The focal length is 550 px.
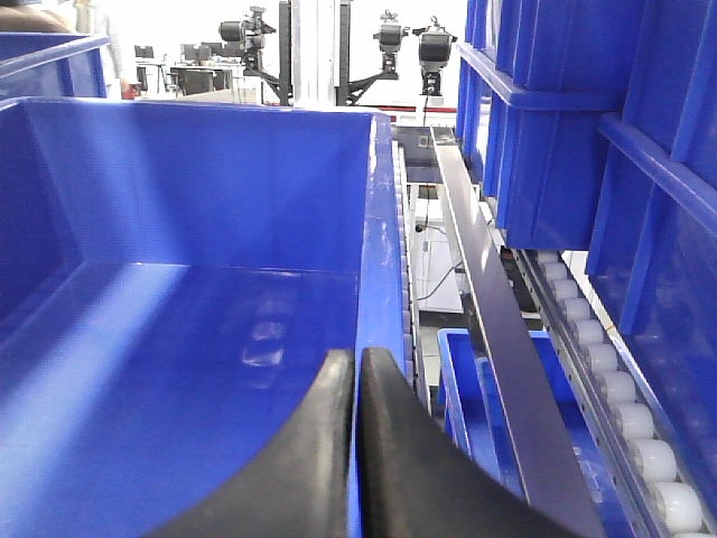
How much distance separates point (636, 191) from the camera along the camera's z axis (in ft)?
1.588

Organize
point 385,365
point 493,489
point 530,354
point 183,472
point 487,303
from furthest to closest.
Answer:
point 487,303 > point 530,354 > point 183,472 > point 385,365 > point 493,489

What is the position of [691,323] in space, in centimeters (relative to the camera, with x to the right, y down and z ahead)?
(23.7, 5.1, 39.7)

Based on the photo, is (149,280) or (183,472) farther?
(149,280)

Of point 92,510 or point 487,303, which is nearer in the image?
point 92,510

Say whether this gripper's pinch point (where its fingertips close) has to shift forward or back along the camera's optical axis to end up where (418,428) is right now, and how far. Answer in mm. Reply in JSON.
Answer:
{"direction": "back", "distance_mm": 36}

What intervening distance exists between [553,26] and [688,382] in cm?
33.9

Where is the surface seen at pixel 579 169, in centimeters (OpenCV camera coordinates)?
(23.0, -8.4, 58.0)

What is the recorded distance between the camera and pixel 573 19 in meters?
0.528

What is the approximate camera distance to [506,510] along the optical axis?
0.207 feet

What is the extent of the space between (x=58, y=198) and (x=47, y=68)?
0.313m

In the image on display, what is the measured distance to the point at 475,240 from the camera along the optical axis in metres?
0.601

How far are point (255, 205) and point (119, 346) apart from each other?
18.0cm

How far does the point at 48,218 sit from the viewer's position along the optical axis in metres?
0.549

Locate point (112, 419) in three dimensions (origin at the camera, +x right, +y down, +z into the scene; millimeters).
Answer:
(-172, 119, 393)

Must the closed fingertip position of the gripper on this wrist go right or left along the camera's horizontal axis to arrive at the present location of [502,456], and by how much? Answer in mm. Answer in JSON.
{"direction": "right", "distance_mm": 97}

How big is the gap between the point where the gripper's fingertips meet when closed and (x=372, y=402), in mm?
26

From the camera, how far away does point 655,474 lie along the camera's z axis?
381 millimetres

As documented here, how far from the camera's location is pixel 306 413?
8.8cm

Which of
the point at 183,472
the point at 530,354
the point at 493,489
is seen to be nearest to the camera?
the point at 493,489

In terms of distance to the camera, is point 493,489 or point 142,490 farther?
point 142,490

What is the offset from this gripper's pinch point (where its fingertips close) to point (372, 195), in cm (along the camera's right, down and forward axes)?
(0.9, -6.3, 21.4)

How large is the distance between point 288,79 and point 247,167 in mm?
1909

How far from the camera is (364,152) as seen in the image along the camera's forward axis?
521mm

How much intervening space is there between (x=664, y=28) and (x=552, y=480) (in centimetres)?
36.3

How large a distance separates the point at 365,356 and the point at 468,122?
83.5cm

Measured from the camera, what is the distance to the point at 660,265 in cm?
43.9
